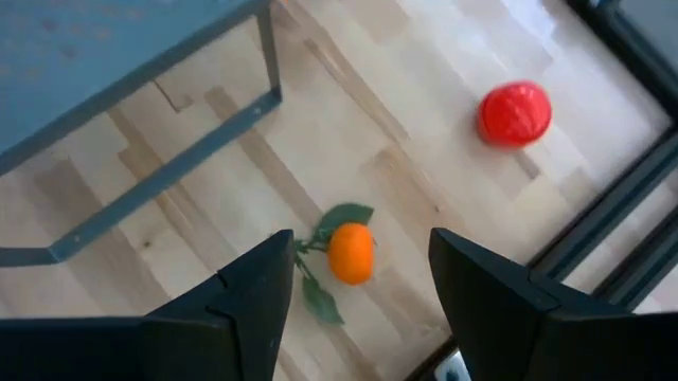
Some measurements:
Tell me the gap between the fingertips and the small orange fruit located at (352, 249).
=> 13.6 centimeters
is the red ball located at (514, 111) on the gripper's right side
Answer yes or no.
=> yes
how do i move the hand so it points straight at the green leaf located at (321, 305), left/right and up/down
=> 2.3 centimeters to the left, then 12.4 centimeters down
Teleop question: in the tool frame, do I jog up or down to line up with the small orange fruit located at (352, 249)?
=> down
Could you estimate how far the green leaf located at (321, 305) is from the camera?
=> 26.9 centimeters
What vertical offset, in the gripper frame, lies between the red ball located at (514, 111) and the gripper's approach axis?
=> 1.7 centimeters up
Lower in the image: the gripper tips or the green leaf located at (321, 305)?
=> the green leaf located at (321, 305)
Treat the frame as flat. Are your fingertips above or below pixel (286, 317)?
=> above
